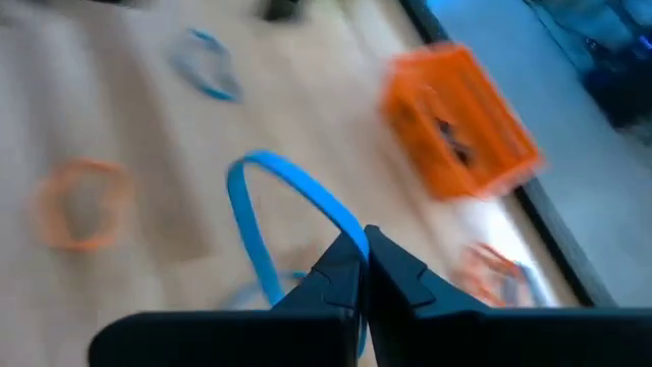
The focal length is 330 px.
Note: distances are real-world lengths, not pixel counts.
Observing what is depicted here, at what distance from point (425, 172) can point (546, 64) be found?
93.35 inches

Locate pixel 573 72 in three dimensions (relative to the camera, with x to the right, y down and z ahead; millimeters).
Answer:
(1641, -752, 2237)

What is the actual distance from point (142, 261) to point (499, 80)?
2.105m

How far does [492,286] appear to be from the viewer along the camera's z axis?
0.318m

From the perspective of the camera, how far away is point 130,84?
0.886 ft

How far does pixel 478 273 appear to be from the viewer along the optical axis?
0.318 meters

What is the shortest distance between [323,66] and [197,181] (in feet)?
0.595

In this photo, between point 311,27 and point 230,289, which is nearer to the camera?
point 230,289

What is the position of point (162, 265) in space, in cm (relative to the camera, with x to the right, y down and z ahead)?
(-11.8, 5.7, 22.8)

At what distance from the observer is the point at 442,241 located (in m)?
0.319

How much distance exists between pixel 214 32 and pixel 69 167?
176mm

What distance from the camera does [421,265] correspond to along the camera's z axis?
76mm

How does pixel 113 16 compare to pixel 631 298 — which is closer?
pixel 113 16

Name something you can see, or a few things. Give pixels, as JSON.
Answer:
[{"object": "blue rubber band", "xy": [285, 189]}]

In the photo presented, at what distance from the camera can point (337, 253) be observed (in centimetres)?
8.2

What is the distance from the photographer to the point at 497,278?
0.323 metres

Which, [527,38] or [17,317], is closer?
[17,317]

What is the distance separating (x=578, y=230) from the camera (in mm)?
1680
